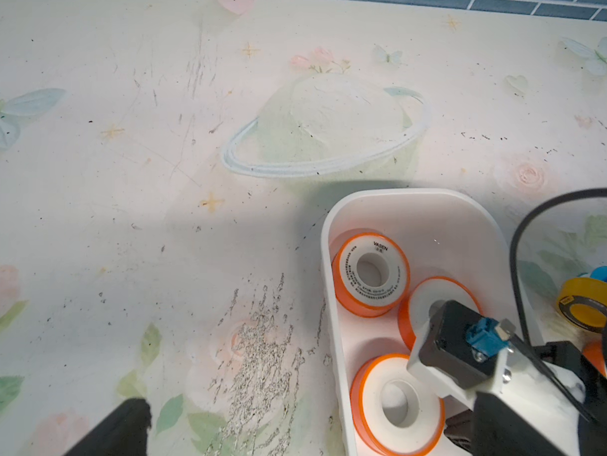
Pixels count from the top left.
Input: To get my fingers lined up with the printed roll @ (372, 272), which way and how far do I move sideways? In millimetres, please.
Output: 62 millimetres right to line up with the printed roll @ (372, 272).
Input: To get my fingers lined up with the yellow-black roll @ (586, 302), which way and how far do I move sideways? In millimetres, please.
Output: 265 millimetres right to line up with the yellow-black roll @ (586, 302).
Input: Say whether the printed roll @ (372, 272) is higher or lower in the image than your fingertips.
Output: In the image, the printed roll @ (372, 272) appears higher than the fingertips.
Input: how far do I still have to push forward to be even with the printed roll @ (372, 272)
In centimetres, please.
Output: Something like 20 centimetres.
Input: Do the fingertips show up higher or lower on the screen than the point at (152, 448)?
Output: The fingertips are higher in the picture.
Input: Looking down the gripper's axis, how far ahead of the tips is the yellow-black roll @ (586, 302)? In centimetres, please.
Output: Something like 18 centimetres.
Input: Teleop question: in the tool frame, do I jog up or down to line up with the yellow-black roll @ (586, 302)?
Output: To aim directly at the yellow-black roll @ (586, 302), the end effector must shift, in its own frame, down.
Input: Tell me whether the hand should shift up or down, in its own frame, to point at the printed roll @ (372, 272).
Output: In the gripper's own frame, the vertical direction toward the printed roll @ (372, 272) is down.
